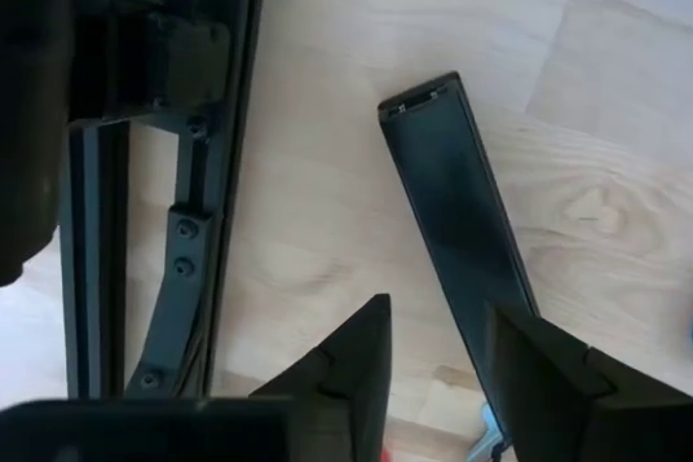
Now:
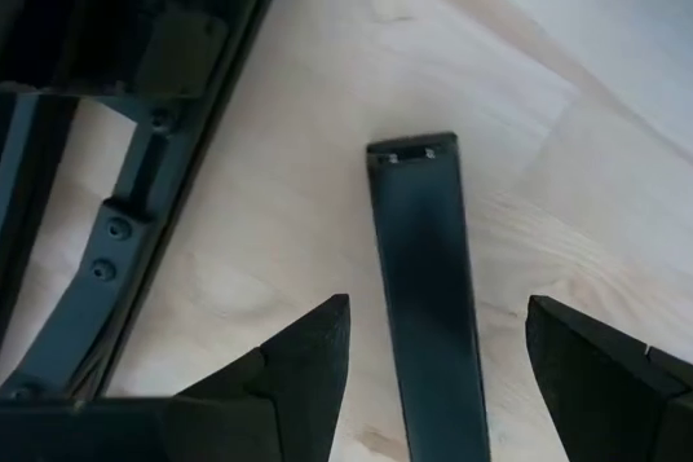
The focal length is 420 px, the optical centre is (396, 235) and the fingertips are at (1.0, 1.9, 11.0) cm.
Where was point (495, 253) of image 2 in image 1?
[521, 177]
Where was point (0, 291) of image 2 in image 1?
[111, 307]
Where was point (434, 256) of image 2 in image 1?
[459, 190]
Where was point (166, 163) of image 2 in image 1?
[210, 164]
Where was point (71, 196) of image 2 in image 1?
[144, 212]
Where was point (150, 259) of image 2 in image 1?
[219, 249]
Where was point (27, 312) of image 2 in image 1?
[135, 319]
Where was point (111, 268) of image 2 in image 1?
[189, 264]
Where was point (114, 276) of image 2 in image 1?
[193, 270]
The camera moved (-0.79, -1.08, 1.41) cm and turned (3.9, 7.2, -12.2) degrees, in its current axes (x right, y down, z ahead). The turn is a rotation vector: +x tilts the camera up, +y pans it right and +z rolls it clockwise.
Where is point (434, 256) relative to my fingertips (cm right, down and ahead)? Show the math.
In image 1: (459, 190)
Lens distortion: small
With the camera's turn undone = (459, 190) rotated by (-3.9, -7.2, 12.2) degrees = (411, 227)
Parallax in y = 227 - 256 = -29 px
Pixels from centre = 227 - 235 = -8 px
Depth = (focal length * move down - pixels from centre * move ahead) / parallax = (420 * (-1.08) - (-8) * 1.41) / (-29) = (-453.6 - (-11.28)) / (-29) = -442.32 / (-29) = 15.3 cm
Right of the camera = (x - centre x) * depth / focal length = (434 - 396) * 15.3 / 420 = 1.4 cm
Down from the camera = (y - centre y) * depth / focal length = (256 - 235) * 15.3 / 420 = 0.8 cm
From the fingertips = (right, down, depth) - fingertips = (1.4, 0.8, 15.3) - (1.0, 1.9, 11.0) = (0.4, -1.1, 4.3) cm
Would closing now pinch that exact spot? no
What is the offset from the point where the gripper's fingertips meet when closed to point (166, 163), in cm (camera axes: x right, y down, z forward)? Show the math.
In image 1: (210, 164)
Lens distortion: small
With the camera's turn undone = (210, 164) rotated by (-3.9, -7.2, 12.2) degrees = (164, 144)
Parallax in y = 144 - 163 = -19 px
Pixels from centre = 144 - 235 = -91 px
Depth = (focal length * move down - pixels from centre * move ahead) / parallax = (420 * (-1.08) - (-91) * 1.41) / (-19) = (-453.6 - (-128.31)) / (-19) = -325.29 / (-19) = 17.1 cm
Right of the camera = (x - centre x) * depth / focal length = (166 - 396) * 17.1 / 420 = -9.4 cm
Down from the camera = (y - centre y) * depth / focal length = (163 - 235) * 17.1 / 420 = -2.9 cm
From the fingertips = (right, down, depth) - fingertips = (-9.4, -2.9, 17.1) - (1.0, 1.9, 11.0) = (-10.4, -4.8, 6.1) cm
Would closing now pinch that exact spot? no
